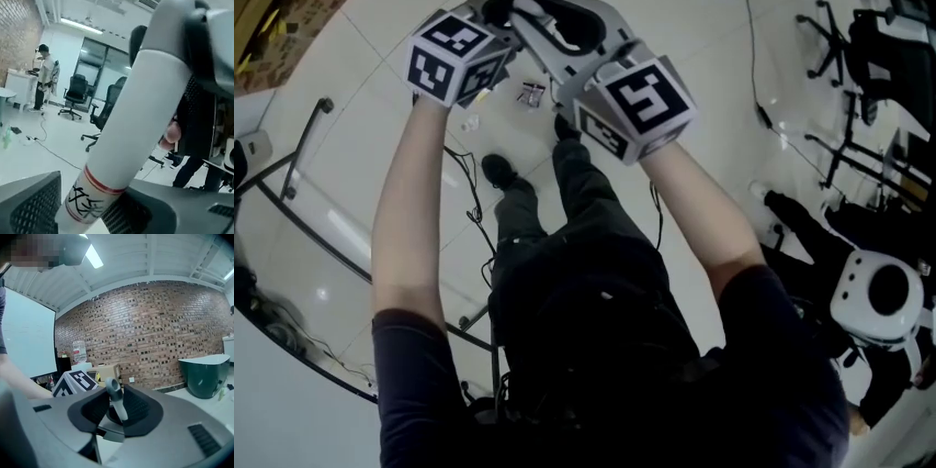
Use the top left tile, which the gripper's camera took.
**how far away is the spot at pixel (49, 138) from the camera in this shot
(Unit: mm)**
Maybe 1735mm.

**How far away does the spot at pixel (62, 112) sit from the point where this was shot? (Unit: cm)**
I'd estimate 329.0cm.

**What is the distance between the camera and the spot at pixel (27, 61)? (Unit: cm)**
Maybe 278.5cm.

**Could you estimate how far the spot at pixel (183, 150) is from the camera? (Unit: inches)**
That's 5.1in.

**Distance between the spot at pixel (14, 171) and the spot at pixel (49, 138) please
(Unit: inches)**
Around 35.2in.

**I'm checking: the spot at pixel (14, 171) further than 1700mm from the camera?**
nope

